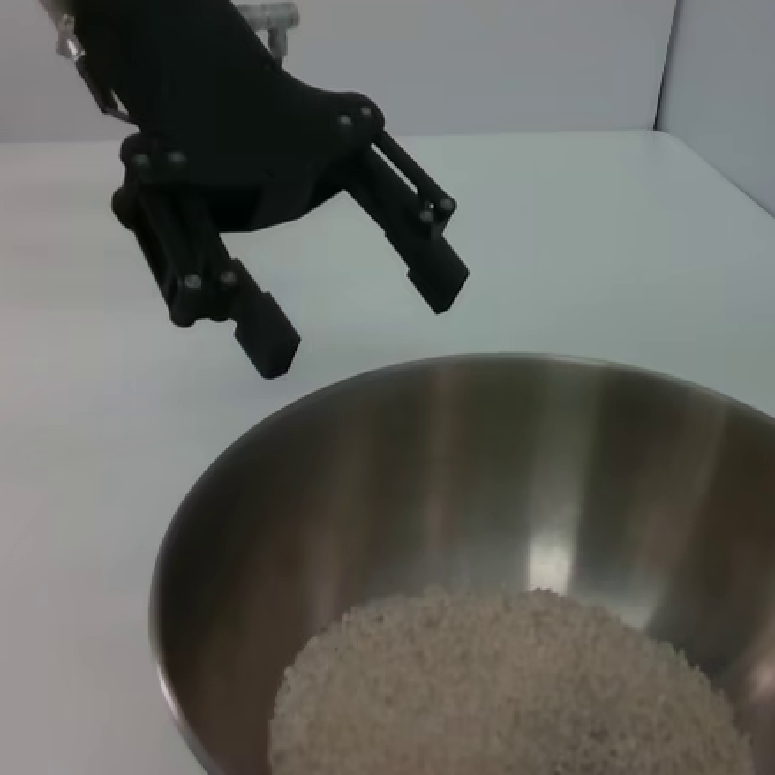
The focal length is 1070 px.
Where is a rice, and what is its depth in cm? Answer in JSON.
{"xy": [500, 678], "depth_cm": 36.6}
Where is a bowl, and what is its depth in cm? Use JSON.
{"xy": [641, 456], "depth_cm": 40.2}
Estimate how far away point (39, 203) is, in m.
0.663
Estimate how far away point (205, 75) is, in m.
0.336
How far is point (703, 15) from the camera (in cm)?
79.9
